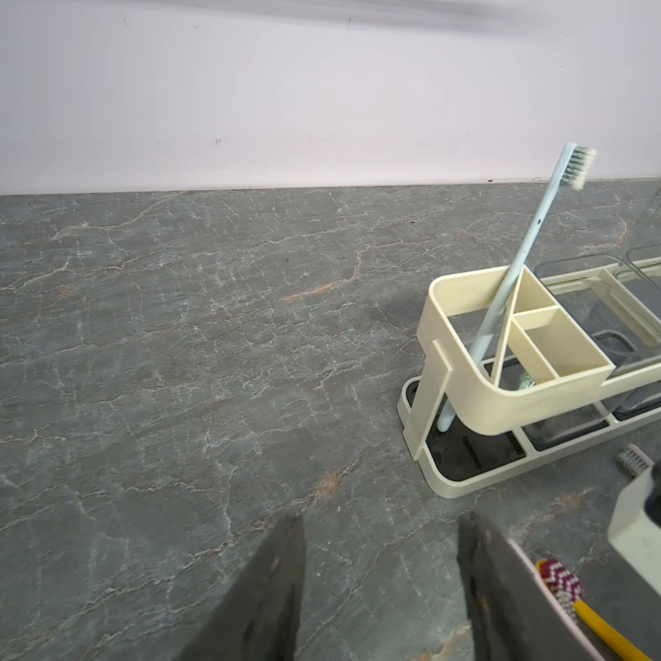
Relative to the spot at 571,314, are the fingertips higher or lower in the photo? Lower
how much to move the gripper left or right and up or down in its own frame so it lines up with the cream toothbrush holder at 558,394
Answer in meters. Right: 0.089 m; down: 0.022 m
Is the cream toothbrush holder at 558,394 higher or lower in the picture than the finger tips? Higher
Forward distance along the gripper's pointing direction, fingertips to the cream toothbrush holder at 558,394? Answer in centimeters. Roughly 8.5 cm
